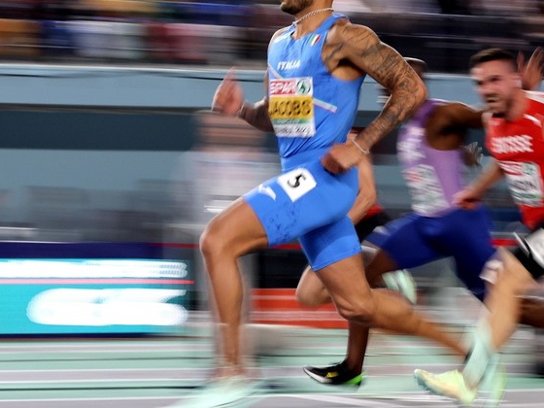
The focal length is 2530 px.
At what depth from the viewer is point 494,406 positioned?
36.8ft

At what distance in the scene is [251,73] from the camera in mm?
28033

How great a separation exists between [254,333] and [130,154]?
13865 mm

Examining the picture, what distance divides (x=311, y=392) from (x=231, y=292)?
3.72 metres

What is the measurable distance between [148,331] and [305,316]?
142 cm

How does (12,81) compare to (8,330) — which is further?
(12,81)

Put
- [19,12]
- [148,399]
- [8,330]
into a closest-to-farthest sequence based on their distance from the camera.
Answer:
[148,399], [8,330], [19,12]

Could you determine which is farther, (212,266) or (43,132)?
(43,132)

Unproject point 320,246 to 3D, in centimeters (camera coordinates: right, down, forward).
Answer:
(21, 18, 1087)

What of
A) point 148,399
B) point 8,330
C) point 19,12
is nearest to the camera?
point 148,399

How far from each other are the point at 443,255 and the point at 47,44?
1454cm

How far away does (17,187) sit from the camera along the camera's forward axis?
3050cm

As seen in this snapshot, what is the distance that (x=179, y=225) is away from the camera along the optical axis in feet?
78.3

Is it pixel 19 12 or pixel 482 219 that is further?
pixel 19 12

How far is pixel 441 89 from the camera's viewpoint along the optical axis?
28.3m

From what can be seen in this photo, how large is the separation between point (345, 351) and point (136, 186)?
12.7 meters

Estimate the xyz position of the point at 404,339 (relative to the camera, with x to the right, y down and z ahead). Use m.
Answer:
(1.03, 1.05, 19.60)

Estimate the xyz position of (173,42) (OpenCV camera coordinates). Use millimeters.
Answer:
(-1094, -1795, 28125)

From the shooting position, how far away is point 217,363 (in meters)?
10.6

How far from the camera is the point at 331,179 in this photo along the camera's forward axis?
10.7 m

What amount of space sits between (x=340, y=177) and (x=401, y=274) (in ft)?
13.0

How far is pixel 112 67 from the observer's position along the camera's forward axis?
1107 inches

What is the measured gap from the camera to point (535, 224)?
1200 cm
